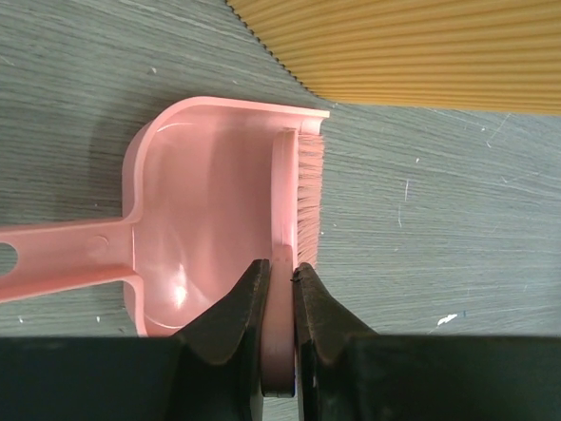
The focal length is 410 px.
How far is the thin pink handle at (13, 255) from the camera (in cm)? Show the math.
Physical size ≈ 2.8 cm
Endpoints: (11, 227), (18, 298)
Size in the image = √((18 - 11)² + (298 - 227)²) = 71 px
Depth = focal length × physical size / size in the image = 410 × 2.8 / 71 = 16.2 cm
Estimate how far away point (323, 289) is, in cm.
11.4
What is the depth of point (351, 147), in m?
0.283
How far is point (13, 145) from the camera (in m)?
0.179
